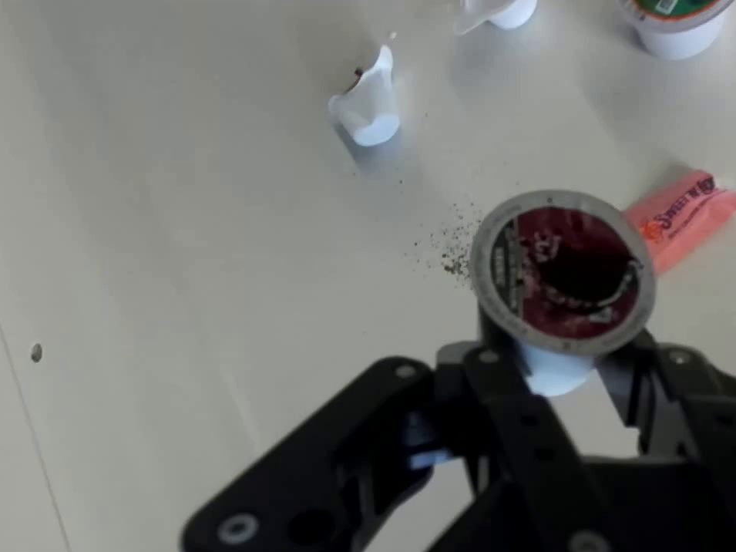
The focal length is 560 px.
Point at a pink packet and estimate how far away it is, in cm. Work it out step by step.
Location: (684, 220)
Edge pixels: (663, 185), (703, 241)
Span in the image = √((703 − 663)² + (241 − 185)²) = 69 px
Physical span ≈ 3.0 cm
Depth = focal length × physical span ÷ span in the image = 560 × 3.0 ÷ 69 = 24.3 cm
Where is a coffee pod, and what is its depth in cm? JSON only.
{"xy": [562, 284], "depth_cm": 14.7}
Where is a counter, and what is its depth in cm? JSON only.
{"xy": [180, 247], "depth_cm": 37.1}
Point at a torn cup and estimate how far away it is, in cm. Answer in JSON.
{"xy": [368, 109], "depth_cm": 29.6}
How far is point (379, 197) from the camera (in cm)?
31.5
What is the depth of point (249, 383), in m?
0.347
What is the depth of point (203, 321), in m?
0.363
